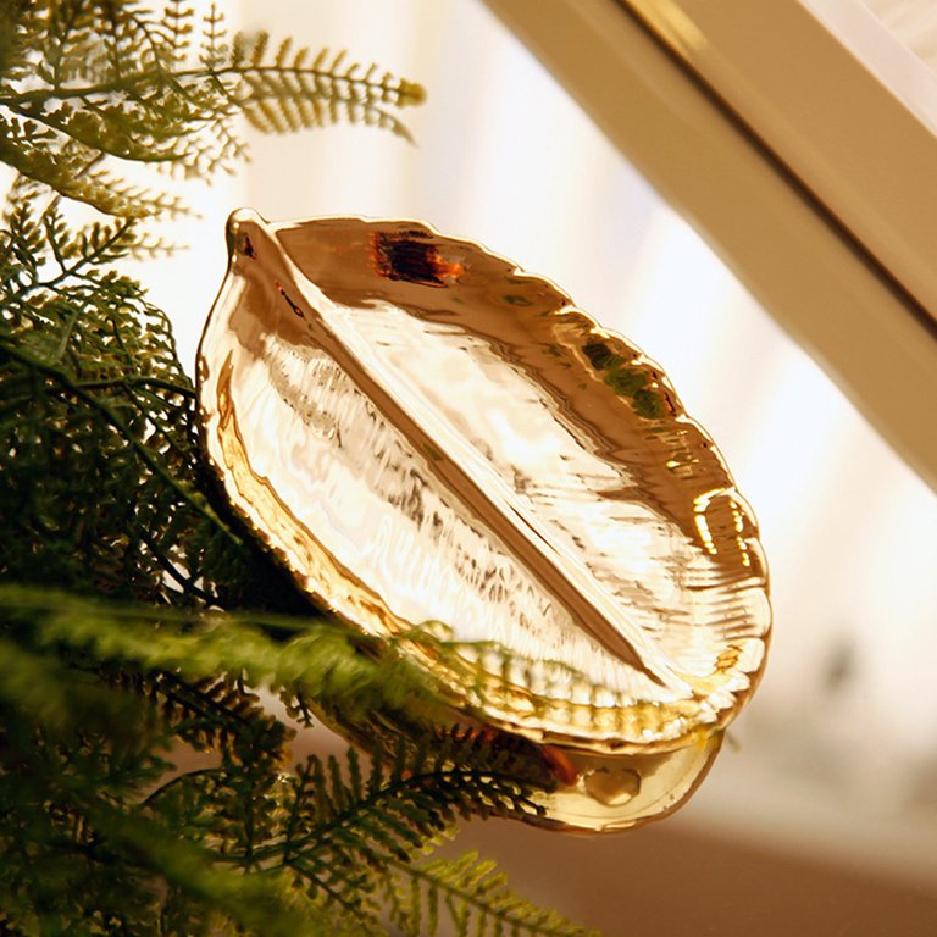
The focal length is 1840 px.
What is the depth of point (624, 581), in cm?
35.6
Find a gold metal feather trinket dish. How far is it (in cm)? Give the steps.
Pixel: (491, 499)
Opposite edges: (232, 216), (720, 738)
Size in pixels = √((720 − 232)² + (738 − 216)²) = 715 px
True size ≈ 14.0 cm
Depth = focal length × true size ÷ size in pixels = 1840 × 14.0 ÷ 715 = 36.0 cm
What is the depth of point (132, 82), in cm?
32.3
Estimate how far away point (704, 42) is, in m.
0.477
